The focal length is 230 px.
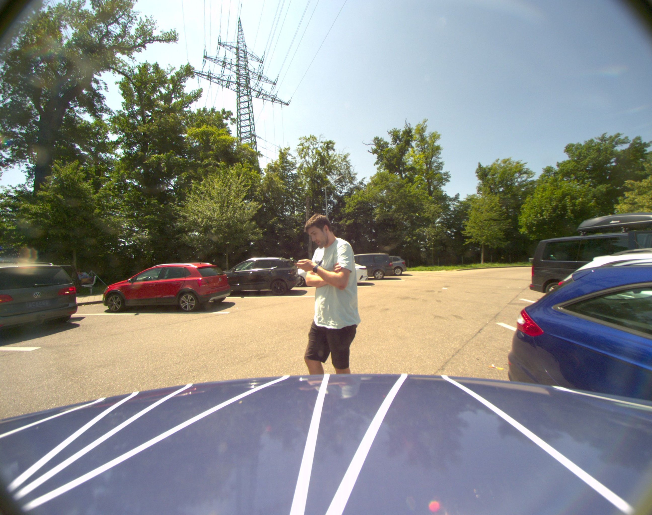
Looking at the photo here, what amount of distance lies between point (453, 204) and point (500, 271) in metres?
23.4

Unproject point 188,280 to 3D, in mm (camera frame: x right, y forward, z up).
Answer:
(-4179, 6893, -609)

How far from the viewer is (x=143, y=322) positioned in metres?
6.38

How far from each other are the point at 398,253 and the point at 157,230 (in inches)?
1041

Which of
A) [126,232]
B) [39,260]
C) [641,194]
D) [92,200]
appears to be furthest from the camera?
[126,232]

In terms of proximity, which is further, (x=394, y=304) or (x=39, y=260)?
(x=39, y=260)

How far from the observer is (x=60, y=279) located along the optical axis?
5728 millimetres

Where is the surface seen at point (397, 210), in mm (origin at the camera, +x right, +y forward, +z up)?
(9574, 31217, 6820)

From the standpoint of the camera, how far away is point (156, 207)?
20.3 metres

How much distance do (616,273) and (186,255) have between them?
23944 mm

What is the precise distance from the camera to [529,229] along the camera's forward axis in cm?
2595

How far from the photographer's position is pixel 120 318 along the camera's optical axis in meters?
6.95

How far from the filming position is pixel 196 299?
670 centimetres

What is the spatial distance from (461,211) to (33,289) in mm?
42189

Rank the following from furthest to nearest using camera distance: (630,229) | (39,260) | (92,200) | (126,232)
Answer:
(126,232)
(39,260)
(92,200)
(630,229)

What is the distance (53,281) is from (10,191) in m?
22.8

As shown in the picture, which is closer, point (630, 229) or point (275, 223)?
point (630, 229)

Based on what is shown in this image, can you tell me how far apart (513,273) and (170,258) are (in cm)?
2811

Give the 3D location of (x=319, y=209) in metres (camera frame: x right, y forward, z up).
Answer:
(-0.97, 28.98, 6.37)

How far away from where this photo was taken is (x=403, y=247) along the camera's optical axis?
28615 mm

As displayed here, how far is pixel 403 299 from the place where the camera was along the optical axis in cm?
850

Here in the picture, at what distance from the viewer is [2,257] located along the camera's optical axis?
15.4 meters

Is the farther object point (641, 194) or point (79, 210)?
point (641, 194)
